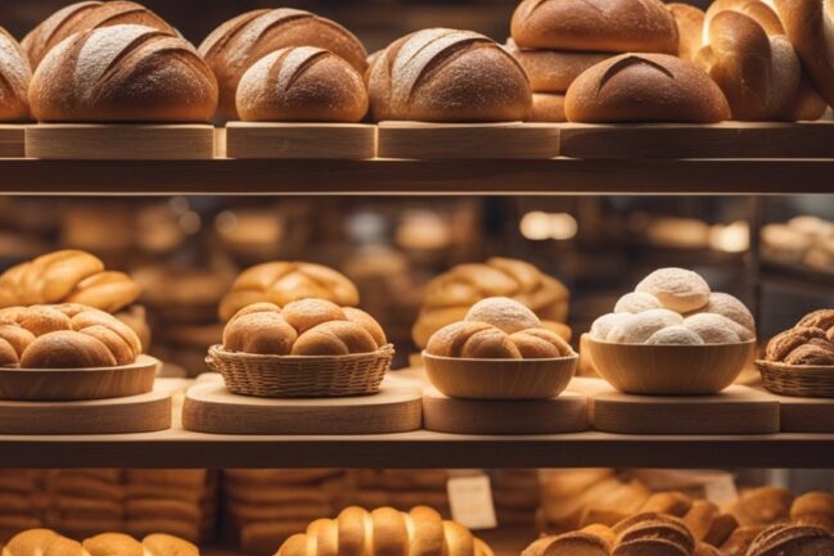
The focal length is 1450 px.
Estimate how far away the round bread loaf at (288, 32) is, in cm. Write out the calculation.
Edges: (218, 104), (369, 53)
Actual span ~ 34.1 cm
Span in the image = sqrt((369 - 218)**2 + (104 - 53)**2) = 159 px
Distance from the camera = focal length * actual span / span in the image = 1450 * 34.1 / 159 = 311.0 cm
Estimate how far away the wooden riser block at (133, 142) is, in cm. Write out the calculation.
Edges: (24, 142), (216, 142)
Actual span ~ 37.6 cm
Span in the image = 216 - 24 = 192 px
Distance from the camera = focal length * actual span / span in the image = 1450 * 37.6 / 192 = 284.0 cm
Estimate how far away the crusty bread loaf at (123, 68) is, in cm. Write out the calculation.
Edges: (28, 90), (219, 90)
Actual span ~ 37.5 cm
Span in the image = 219 - 28 = 191 px
Distance from the camera = focal length * actual span / span in the image = 1450 * 37.5 / 191 = 284.7 cm
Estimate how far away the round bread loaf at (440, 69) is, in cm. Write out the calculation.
Edges: (367, 81), (530, 81)
Actual span ~ 32.5 cm
Span in the image = 530 - 367 = 163 px
Distance from the camera = focal length * actual span / span in the image = 1450 * 32.5 / 163 = 289.1 cm
